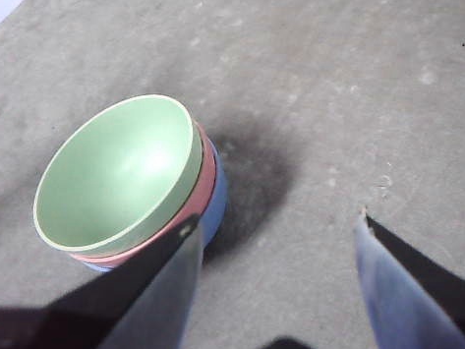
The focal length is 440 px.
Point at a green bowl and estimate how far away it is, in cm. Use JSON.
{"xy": [119, 179], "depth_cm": 44.3}
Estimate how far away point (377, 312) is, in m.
0.110
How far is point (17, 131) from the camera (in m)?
0.617
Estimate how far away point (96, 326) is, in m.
0.069
